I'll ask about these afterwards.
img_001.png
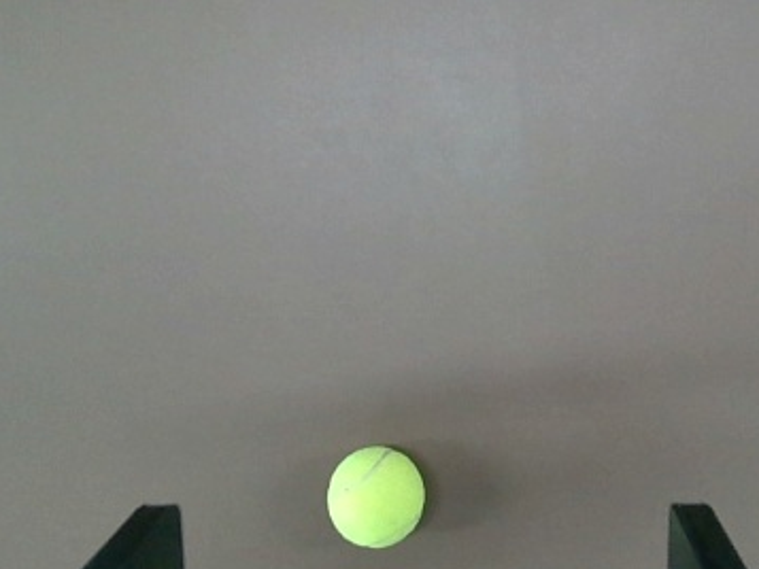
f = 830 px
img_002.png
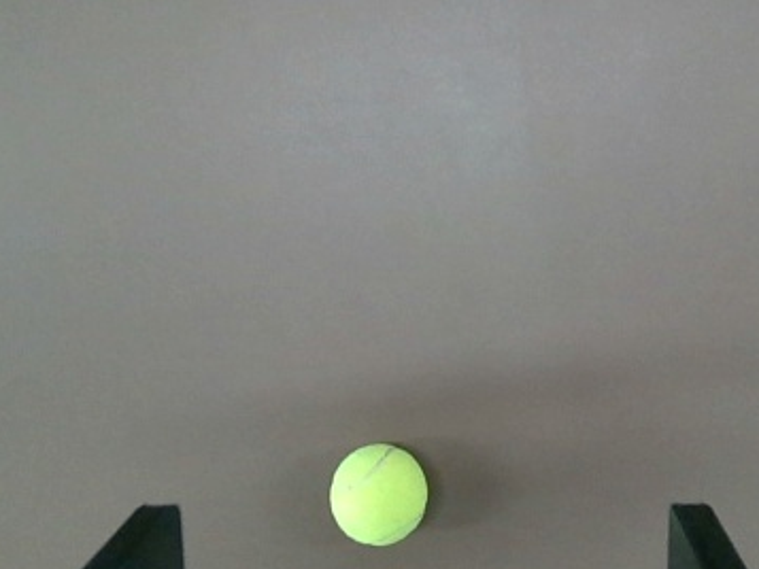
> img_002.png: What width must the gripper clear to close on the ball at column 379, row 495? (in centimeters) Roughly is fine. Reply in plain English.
7 cm, roughly.
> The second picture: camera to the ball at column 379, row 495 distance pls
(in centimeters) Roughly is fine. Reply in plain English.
The depth is 55 cm.
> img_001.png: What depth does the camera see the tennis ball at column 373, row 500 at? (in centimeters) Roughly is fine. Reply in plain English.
Its depth is about 55 cm.
